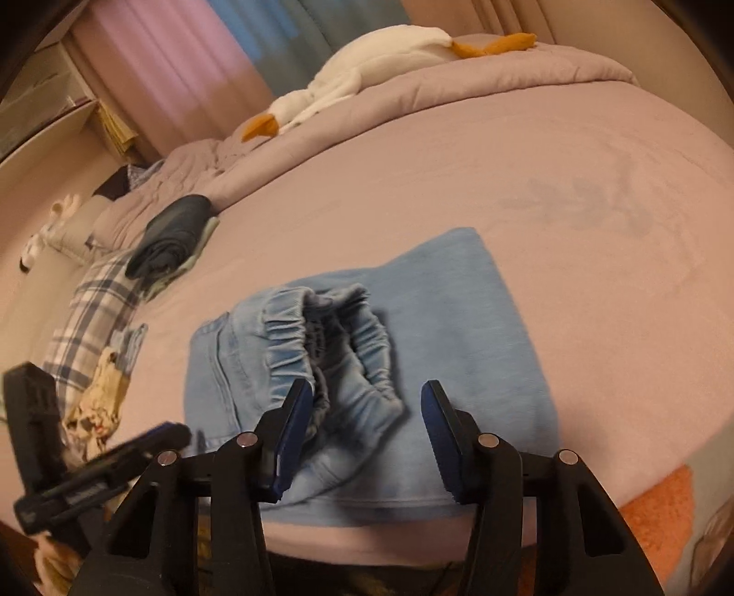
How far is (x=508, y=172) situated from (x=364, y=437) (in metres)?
0.287

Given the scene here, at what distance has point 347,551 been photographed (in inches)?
4.85

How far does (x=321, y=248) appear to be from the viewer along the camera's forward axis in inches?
12.27

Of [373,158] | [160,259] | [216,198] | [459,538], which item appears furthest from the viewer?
[216,198]

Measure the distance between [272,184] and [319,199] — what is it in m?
0.271

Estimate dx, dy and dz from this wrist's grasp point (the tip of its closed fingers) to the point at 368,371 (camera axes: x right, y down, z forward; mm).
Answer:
(-1, -3, 38)

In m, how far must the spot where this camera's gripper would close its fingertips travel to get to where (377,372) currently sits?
0.037

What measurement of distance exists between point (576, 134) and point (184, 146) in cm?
162.2

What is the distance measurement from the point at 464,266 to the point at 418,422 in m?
0.107

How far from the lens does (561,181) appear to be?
21.0cm

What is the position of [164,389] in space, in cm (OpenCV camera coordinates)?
(-28.3, 10.4, 31.3)

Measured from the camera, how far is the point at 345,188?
0.384 metres

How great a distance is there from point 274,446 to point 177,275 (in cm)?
64.4

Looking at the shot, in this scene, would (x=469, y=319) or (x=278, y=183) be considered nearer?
(x=469, y=319)

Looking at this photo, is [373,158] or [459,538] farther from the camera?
[373,158]

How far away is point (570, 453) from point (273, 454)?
8.9cm

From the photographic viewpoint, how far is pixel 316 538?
5.27 inches

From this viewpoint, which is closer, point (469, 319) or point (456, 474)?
point (456, 474)

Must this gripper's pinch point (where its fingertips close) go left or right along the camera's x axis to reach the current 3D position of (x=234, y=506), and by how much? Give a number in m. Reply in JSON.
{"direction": "left", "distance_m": 0.032}

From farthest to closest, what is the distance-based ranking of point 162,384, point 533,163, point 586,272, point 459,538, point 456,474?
point 162,384 > point 533,163 > point 586,272 > point 459,538 > point 456,474

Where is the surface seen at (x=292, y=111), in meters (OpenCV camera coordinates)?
(-0.229, -0.628, 0.690)

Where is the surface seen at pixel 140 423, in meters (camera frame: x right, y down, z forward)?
(-0.344, 0.164, 0.304)

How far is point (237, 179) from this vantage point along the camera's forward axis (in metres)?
0.605

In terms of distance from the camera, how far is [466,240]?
0.190m

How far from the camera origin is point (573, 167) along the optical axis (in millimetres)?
213

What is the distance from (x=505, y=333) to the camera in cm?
15.9

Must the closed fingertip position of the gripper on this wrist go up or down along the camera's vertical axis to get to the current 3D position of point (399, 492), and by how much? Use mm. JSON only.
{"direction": "down", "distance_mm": 58}
